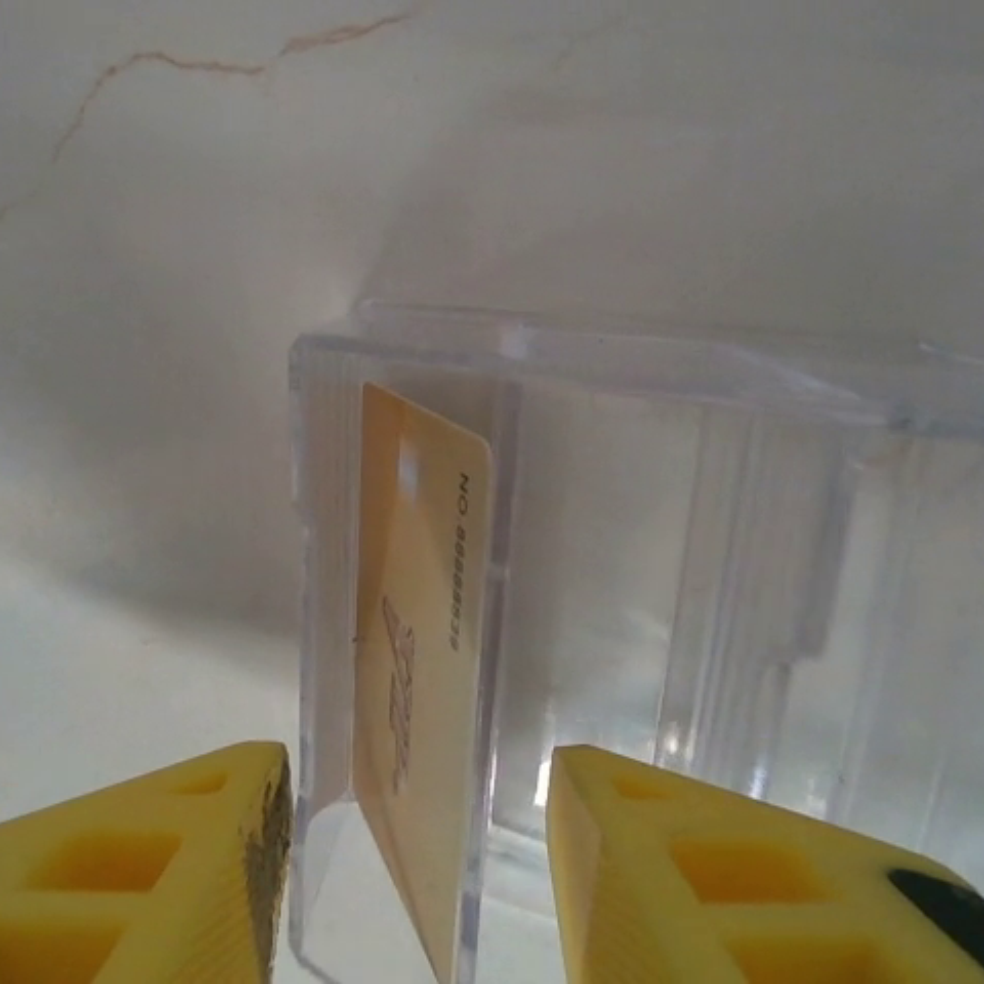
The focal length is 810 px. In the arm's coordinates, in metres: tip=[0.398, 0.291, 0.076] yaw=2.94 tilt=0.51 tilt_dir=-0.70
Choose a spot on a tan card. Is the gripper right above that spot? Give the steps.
Tan card: at (423, 531)
Where the gripper would land: (480, 709)
Offset right in the image ≈ -0.013 m
Offset up in the image ≈ 0.022 m
Image right, in the arm's axes = (cos(yaw), sin(yaw)) = (cos(2.94), sin(2.94)) = (-0.980, 0.200)
Image up, in the arm's axes = (-sin(yaw), cos(yaw)) = (-0.200, -0.980)
Move = offset right · image right + offset up · image up = -0.013 · (-0.980, 0.200) + 0.022 · (-0.200, -0.980) = (0.008, -0.024) m
Target = tip + move = (0.398, 0.291) + (0.008, -0.024) = (0.406, 0.267) m
Distance to move = √(0.008² + (-0.024)²) = 0.025 m
Lined up (within 0.02 m)? 0.025 ≥ 0.02, so no
